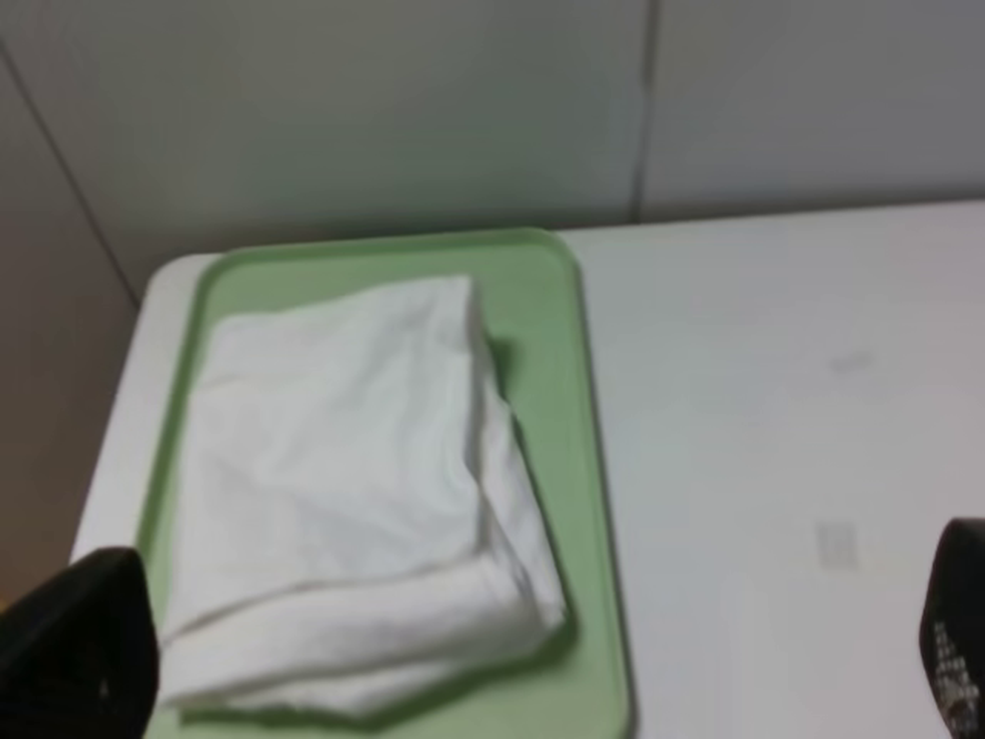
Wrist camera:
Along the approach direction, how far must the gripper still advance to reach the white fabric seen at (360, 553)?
That'd be 273 mm.
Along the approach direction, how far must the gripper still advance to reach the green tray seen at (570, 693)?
That'd be 231 mm.
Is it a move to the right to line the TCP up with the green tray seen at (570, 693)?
Yes
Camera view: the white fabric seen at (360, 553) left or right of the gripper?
Looks like left.
